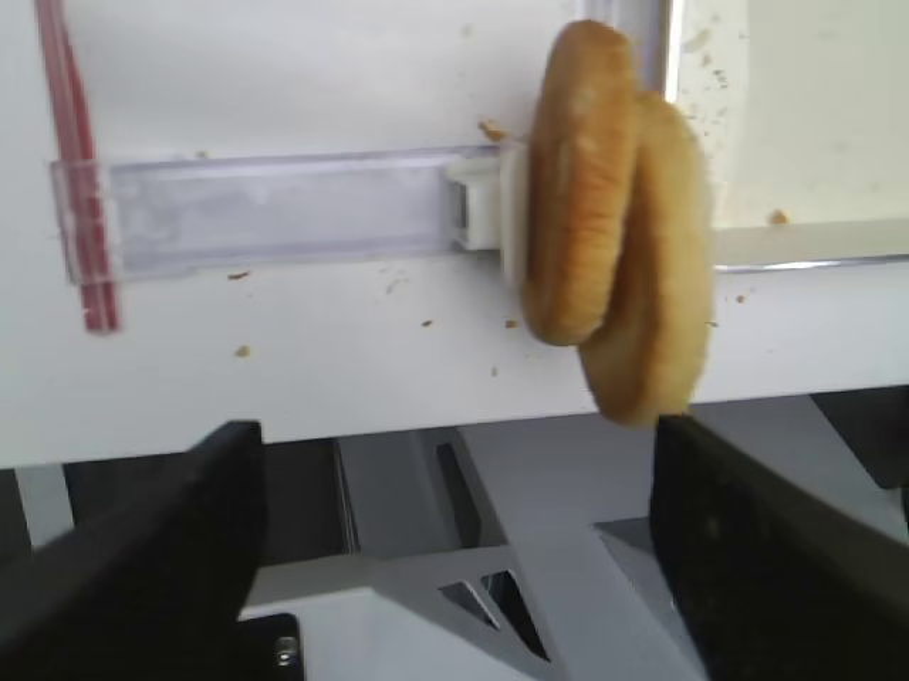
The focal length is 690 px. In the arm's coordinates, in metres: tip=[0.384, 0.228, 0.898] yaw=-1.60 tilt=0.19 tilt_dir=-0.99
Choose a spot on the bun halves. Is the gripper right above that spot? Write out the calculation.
Bun halves: at (611, 213)
Going straight down, the gripper lands at: (395, 290)
Offset right in the picture ~ 0.041 m
Offset up in the picture ~ 0.038 m
Picture right, in the arm's axes = (cos(yaw), sin(yaw)) = (cos(-1.60), sin(-1.60)) = (-0.029, -1.000)
Picture up, in the arm's axes = (-sin(yaw), cos(yaw)) = (1.000, -0.029)
Move = offset right * picture right + offset up * picture up = 0.041 * (-0.029, -1.000) + 0.038 * (1.000, -0.029) = (0.037, -0.042) m
New position = tip + move = (0.384, 0.228) + (0.037, -0.042) = (0.421, 0.186) m
Distance to move = sqrt(0.037**2 + (-0.042)**2) = 0.056 m
Lined up (within 0.02 m)? 0.056 >= 0.02, so no
